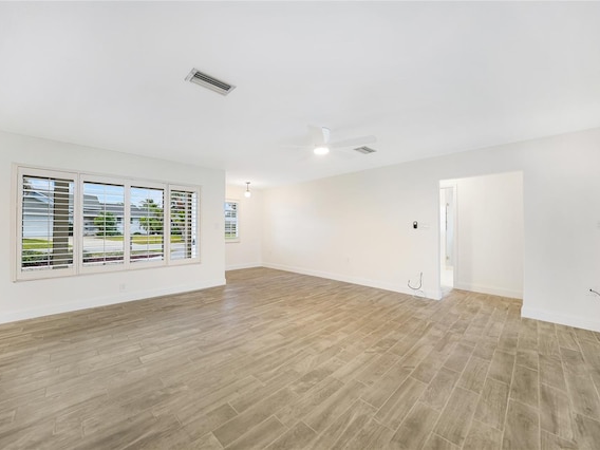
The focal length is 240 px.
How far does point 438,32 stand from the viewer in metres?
1.66

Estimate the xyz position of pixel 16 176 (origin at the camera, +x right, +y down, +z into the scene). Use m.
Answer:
(-4.10, -0.69, 3.47)

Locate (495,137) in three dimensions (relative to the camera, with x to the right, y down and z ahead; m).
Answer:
(2.91, -1.30, 3.67)

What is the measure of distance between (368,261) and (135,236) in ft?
15.9

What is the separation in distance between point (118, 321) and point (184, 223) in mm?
2208

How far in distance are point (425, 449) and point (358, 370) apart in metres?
0.87

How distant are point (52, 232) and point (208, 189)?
2.65 metres

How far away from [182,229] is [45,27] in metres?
3.86

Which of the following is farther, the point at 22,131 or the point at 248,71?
the point at 22,131

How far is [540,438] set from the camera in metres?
1.63

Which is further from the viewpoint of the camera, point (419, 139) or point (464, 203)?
point (464, 203)

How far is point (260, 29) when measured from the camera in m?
1.62

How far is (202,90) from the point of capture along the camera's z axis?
7.70 feet

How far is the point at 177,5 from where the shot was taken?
4.75 feet

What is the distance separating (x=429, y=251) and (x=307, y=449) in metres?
4.13

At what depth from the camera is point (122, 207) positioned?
4376 mm

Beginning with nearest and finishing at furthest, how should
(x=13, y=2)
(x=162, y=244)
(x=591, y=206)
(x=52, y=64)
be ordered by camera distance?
(x=13, y=2), (x=52, y=64), (x=591, y=206), (x=162, y=244)

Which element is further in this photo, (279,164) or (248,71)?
(279,164)

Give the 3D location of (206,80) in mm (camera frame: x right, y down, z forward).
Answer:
(-844, -1297, 2182)

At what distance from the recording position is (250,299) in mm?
4612

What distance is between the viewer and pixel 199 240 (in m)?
5.31

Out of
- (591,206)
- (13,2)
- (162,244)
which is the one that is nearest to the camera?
(13,2)

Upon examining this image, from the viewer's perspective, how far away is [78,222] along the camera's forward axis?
390 centimetres
